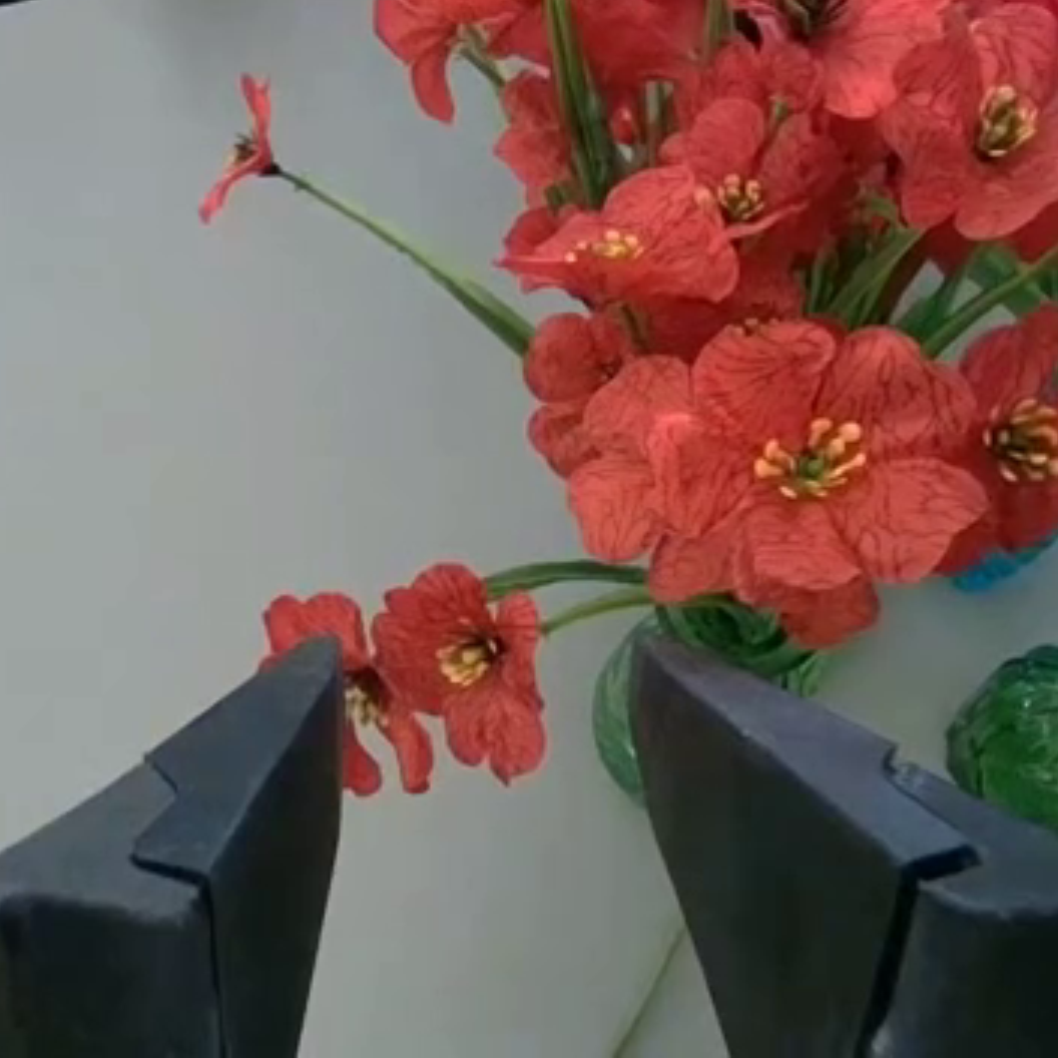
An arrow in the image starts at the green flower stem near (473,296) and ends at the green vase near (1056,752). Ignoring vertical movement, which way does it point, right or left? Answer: right
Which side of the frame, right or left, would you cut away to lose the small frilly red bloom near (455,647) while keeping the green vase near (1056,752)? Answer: left
